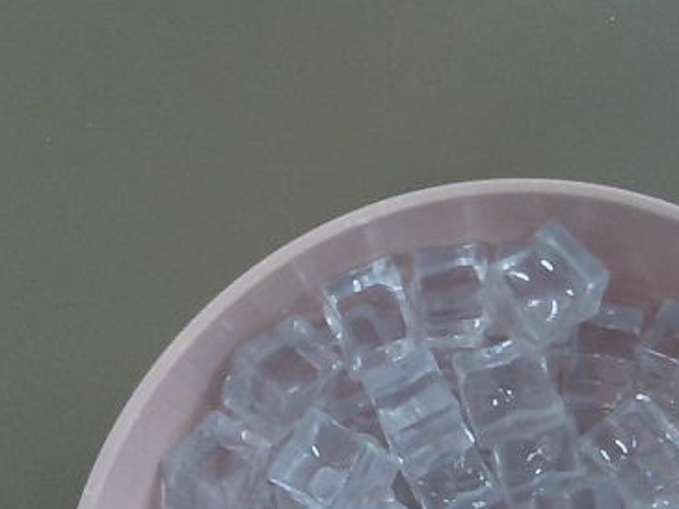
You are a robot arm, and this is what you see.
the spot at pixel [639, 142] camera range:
10.4 in
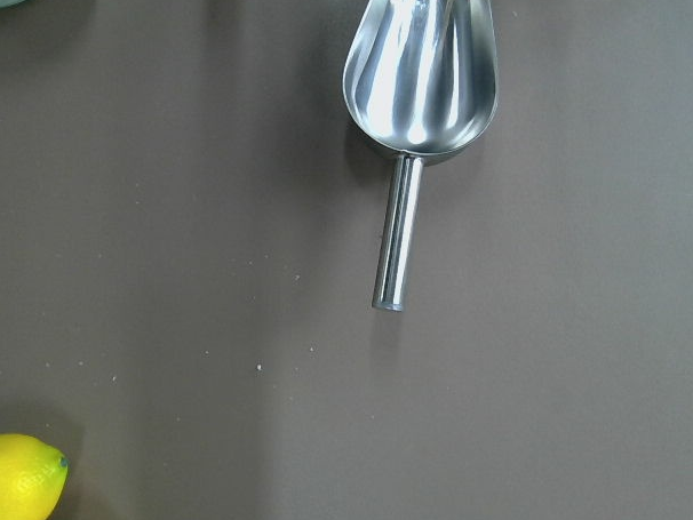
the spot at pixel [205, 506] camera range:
14.0 in
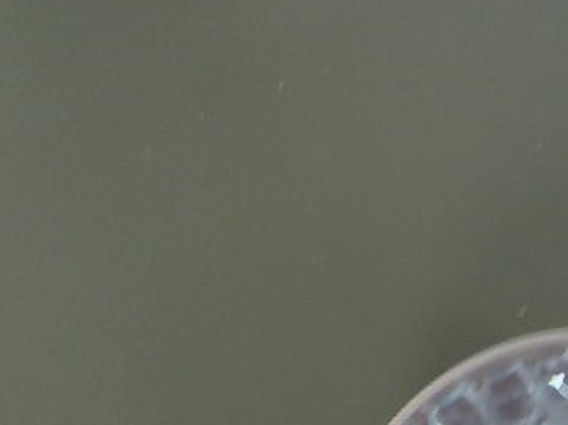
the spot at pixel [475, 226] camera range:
15.1 in
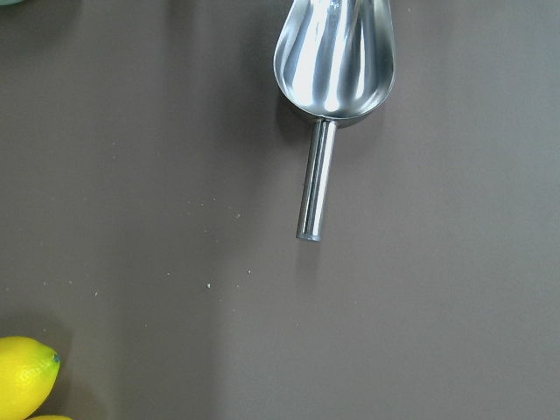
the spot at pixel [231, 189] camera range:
14.1 in
